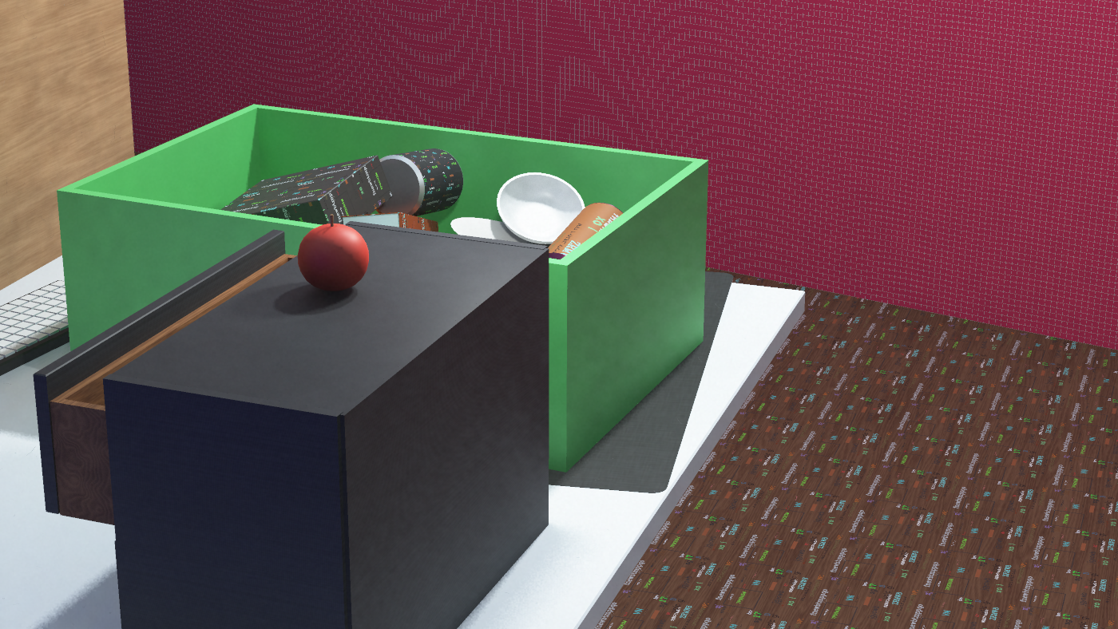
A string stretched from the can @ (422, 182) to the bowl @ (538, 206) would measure 0.14 m.
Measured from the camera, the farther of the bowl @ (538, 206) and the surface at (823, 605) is the surface at (823, 605).
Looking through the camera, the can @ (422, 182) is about 2.33 m away.
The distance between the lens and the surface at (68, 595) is 1.83 m.
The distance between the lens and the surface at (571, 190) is 2.35 m.
